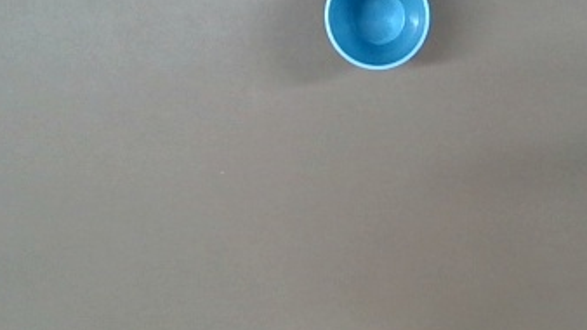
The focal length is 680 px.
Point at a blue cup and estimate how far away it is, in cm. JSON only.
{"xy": [377, 9], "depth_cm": 59.3}
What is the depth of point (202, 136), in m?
0.62
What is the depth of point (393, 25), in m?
0.59
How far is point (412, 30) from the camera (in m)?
0.58
